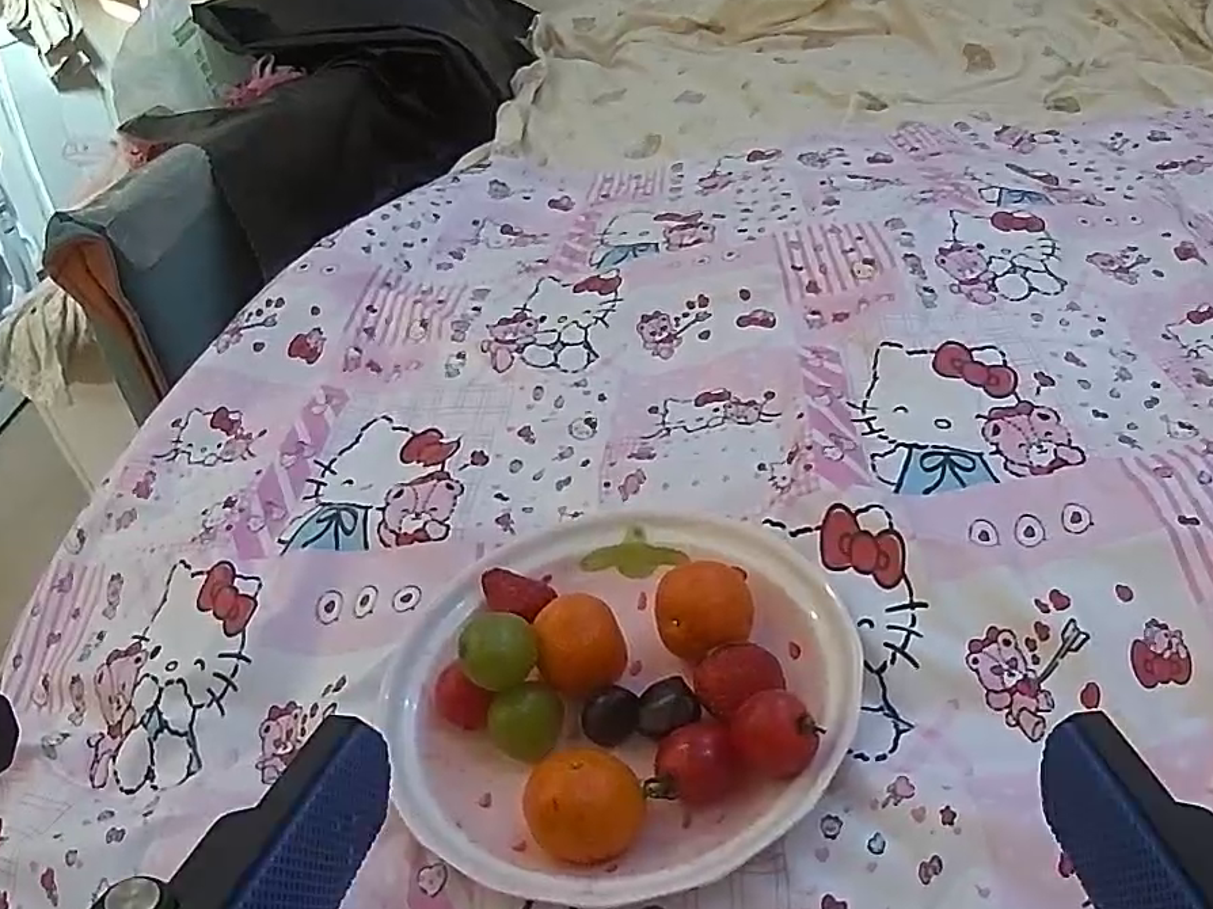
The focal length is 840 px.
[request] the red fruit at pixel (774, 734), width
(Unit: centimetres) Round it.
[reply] 3
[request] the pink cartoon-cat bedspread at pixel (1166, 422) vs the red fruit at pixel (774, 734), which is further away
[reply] pink cartoon-cat bedspread
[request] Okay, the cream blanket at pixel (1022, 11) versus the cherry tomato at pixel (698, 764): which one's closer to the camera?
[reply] cherry tomato
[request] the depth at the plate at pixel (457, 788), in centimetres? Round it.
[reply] 31
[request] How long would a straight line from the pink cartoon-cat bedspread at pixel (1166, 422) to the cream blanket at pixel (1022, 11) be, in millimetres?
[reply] 1111
